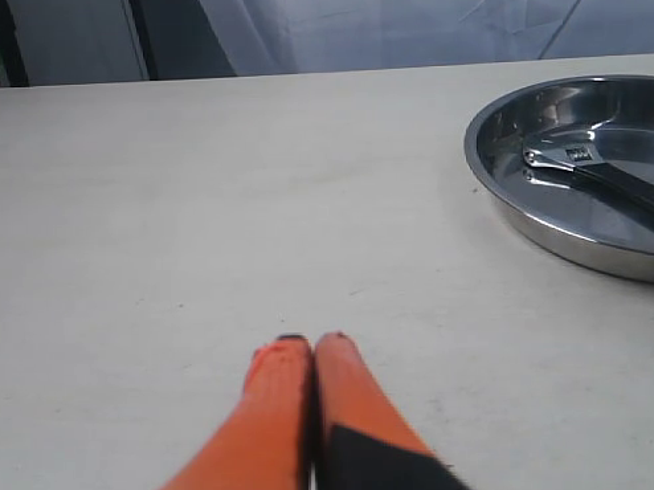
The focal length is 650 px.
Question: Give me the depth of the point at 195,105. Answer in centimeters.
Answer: Somewhere near 64.6 centimeters.

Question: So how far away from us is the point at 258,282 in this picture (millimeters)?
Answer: Approximately 416 millimeters.

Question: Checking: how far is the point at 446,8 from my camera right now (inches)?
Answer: It's roughly 29.7 inches from the lens.

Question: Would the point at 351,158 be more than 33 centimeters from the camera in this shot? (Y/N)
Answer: Y.

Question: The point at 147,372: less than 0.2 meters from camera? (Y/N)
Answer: N.

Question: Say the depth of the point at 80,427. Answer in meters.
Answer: Maybe 0.338 meters.

